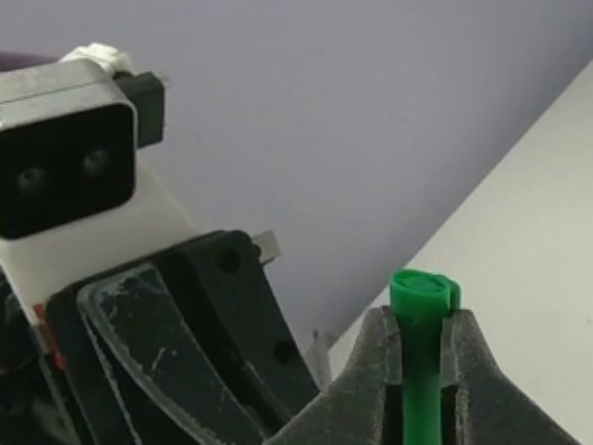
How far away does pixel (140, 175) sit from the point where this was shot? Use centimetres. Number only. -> 24.4
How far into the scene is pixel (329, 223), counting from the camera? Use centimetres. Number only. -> 77.7
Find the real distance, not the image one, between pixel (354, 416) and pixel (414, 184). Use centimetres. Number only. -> 68.8
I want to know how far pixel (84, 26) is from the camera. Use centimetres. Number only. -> 70.5
